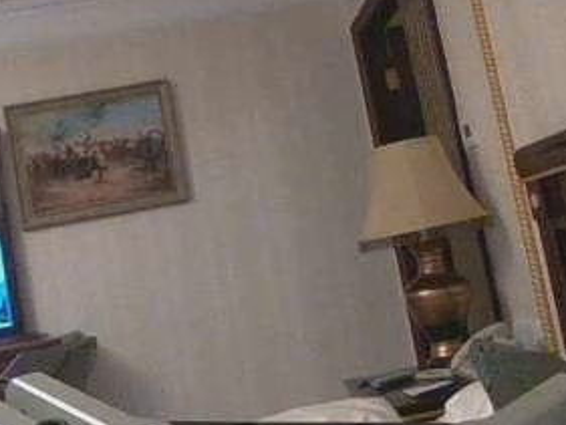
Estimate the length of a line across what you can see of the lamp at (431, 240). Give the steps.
Real span ≈ 56.5 cm
Edge pixels: (380, 147), (468, 306)
Apparent span = √((468 − 380)² + (306 − 147)²) = 182 px
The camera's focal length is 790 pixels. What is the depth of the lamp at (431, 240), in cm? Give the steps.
Distance = focal length × real span / apparent span = 790 × 56.5 / 182 = 245.2 cm
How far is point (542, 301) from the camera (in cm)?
221.7
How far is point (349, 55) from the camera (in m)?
3.905
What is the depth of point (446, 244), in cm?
256.1
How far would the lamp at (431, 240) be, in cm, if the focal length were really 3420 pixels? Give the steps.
Distance = focal length × real span / apparent span = 3420 × 56.5 / 182 = 1061.7 cm
